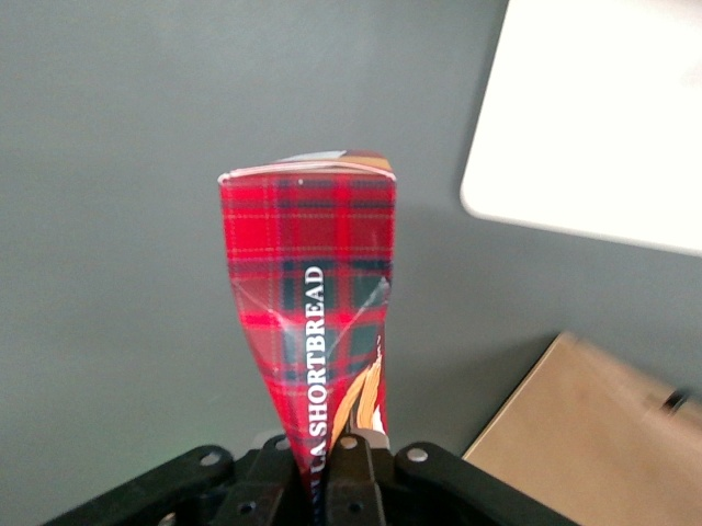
**Please tell me the depth of point (596, 491) as seen from the camera.**
around 42 centimeters

**From where this photo was taken, how far away is point (667, 296)?**
around 56 centimeters

**Give me the depth of point (250, 113).**
around 48 centimeters

**Find the distance between point (274, 39) and the camera.**
around 45 centimeters

**what depth is point (42, 289) at**
around 55 centimeters

**For this image, determine the depth of point (430, 396).**
around 62 centimeters

**What's the distance to point (82, 100) from the camera position?**
around 47 centimeters

